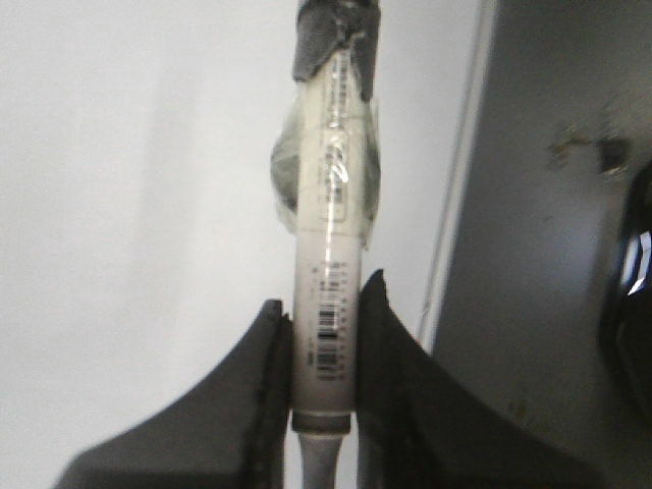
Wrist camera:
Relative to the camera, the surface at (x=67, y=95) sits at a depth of 8.8 inches.
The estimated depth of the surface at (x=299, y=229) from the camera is 4.4 inches.
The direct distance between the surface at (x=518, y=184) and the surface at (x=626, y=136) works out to 8.1 inches.
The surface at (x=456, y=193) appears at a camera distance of 14.7 inches.
